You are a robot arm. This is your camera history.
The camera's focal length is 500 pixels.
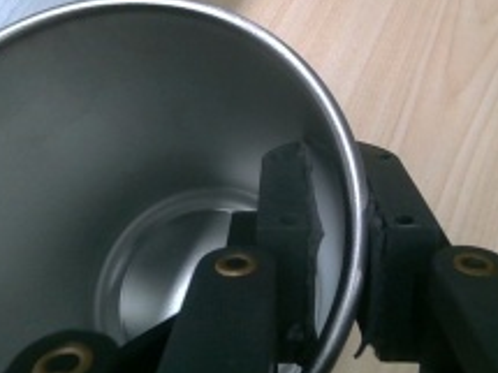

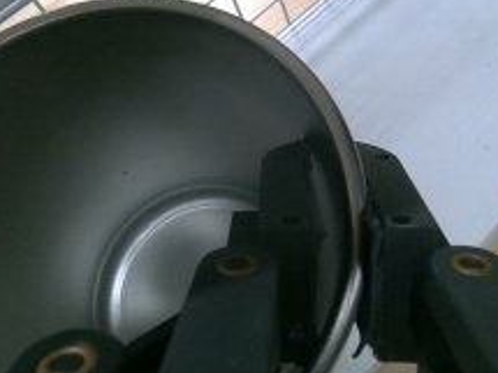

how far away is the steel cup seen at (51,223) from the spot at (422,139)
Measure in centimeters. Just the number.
15
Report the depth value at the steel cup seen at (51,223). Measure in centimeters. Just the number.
16
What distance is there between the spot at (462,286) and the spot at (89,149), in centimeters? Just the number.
12
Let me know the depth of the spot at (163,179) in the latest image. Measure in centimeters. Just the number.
17
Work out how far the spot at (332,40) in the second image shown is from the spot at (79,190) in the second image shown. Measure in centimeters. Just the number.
16
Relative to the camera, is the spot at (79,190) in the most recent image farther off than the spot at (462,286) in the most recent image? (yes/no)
yes
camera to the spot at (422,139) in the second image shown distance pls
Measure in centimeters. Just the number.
21
